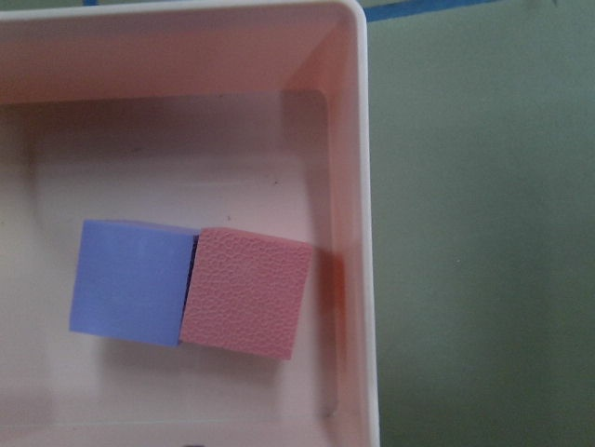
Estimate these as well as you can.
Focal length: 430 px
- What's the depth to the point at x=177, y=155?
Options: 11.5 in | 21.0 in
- 11.5 in
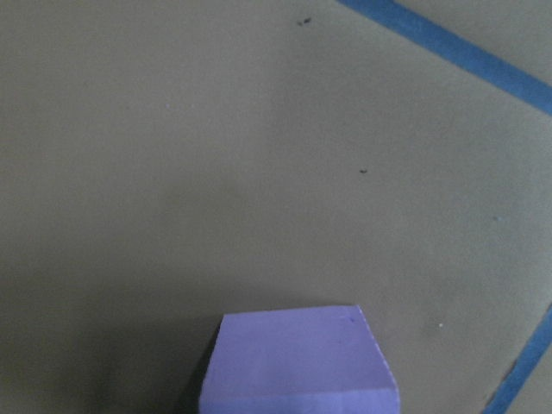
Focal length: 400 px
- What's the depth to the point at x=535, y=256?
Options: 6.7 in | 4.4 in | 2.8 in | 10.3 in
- 6.7 in
